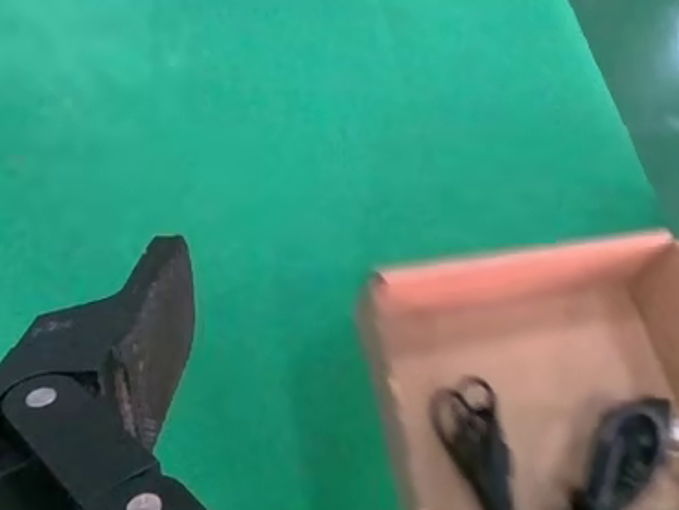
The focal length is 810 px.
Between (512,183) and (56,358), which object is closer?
(56,358)

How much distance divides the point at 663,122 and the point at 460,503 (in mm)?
317

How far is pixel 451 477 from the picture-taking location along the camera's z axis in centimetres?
39.5

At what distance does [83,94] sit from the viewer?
47.2cm

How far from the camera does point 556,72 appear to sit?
1.805 ft

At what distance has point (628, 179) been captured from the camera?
1.690 ft

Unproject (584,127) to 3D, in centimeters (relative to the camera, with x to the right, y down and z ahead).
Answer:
(16.6, -8.6, 53.0)

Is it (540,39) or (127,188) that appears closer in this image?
(127,188)

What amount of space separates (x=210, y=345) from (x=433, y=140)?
19.2cm

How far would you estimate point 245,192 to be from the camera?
458 millimetres

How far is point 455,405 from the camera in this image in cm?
41.3

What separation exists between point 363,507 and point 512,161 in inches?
9.33

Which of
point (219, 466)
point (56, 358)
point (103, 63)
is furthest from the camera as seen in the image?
point (103, 63)

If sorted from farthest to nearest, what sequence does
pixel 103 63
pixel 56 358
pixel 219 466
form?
pixel 103 63, pixel 219 466, pixel 56 358

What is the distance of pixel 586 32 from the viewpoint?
23.19 inches

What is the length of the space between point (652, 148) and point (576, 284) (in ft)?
0.478

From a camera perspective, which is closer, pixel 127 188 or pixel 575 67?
pixel 127 188

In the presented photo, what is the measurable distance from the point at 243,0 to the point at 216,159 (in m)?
0.131

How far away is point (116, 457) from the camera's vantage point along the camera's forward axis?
0.092 m

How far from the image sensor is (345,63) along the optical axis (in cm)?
52.0

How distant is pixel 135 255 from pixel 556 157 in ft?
0.884

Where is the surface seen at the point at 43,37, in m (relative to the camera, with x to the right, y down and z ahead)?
(-0.176, -0.130, 0.487)

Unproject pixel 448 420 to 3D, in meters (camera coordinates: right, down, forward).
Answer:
(0.056, 0.084, 0.409)
